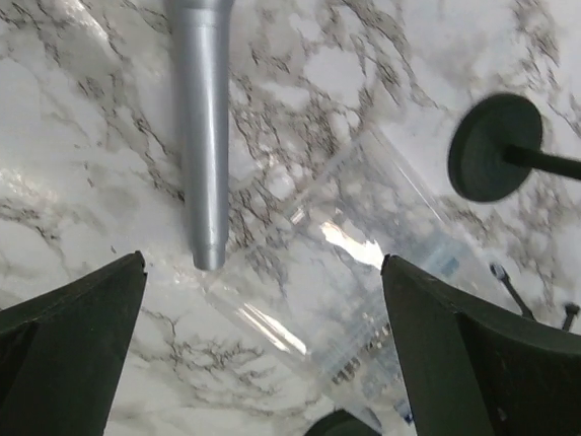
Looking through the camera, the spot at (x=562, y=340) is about 0.072 metres away.
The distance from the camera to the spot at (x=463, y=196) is 0.405 metres.
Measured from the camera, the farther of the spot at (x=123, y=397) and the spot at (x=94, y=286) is the spot at (x=123, y=397).
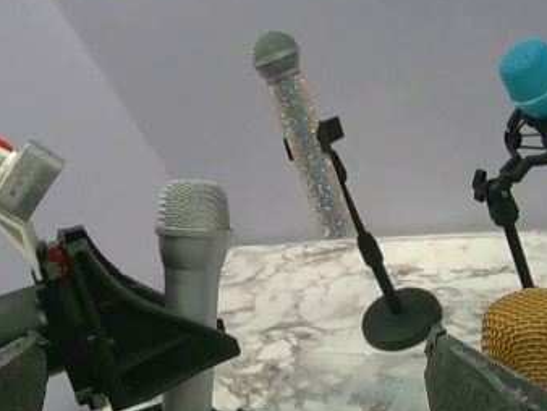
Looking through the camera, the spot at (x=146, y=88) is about 1.108 metres away.
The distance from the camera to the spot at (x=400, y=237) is 1.031 metres.
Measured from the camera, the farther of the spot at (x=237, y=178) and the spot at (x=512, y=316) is the spot at (x=237, y=178).
